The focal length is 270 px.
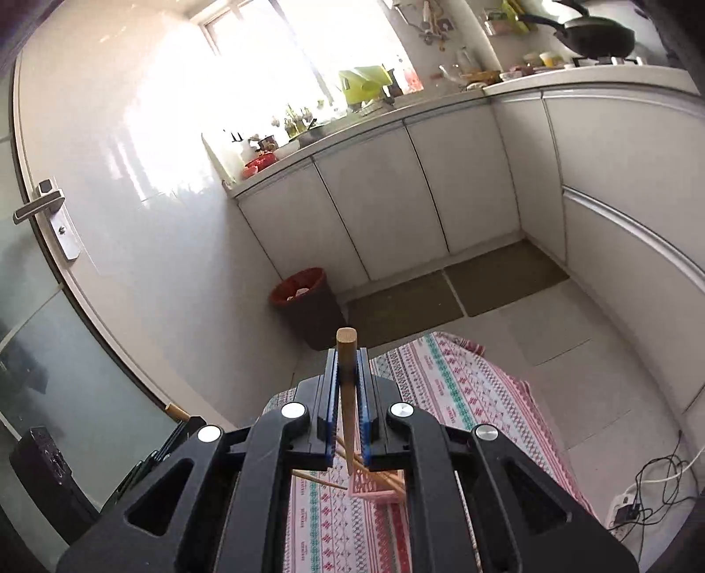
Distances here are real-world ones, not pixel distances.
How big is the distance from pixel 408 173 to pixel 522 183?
50.0cm

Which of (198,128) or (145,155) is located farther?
(198,128)

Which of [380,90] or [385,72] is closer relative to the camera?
[385,72]

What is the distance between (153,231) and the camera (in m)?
0.614

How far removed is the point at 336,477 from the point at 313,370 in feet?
2.252

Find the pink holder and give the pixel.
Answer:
(375, 485)

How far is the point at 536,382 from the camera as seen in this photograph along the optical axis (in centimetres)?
61.6

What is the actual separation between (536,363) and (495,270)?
1.741ft

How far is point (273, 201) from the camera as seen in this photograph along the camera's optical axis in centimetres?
110.2

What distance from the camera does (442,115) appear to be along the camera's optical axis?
2.855 feet

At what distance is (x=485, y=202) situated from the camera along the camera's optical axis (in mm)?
1055

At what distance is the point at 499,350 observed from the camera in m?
0.775

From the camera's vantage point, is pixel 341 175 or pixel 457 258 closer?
pixel 341 175

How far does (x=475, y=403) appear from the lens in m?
0.432

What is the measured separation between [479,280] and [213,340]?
3.497 ft

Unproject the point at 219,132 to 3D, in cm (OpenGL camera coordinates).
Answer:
(-64.8, 79.6, -108.1)

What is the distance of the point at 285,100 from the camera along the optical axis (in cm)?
133.8

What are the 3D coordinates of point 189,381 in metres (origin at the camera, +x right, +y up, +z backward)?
(-0.416, -0.236, -0.597)
